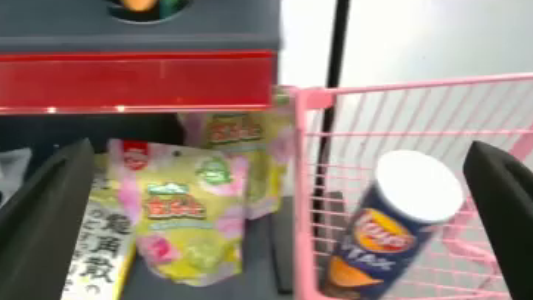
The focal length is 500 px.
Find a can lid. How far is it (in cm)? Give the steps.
Pixel: (421, 188)
Opposite edges: (377, 165), (459, 206)
Size in the image = sqrt((459 - 377)^2 + (206 - 165)^2) = 92 px
Physical size: about 7.0 cm
Depth = focal length * physical size / size in the image = 500 * 7.0 / 92 = 38.0 cm
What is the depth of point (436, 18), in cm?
212.9
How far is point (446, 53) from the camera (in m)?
1.967
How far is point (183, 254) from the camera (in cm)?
64.0
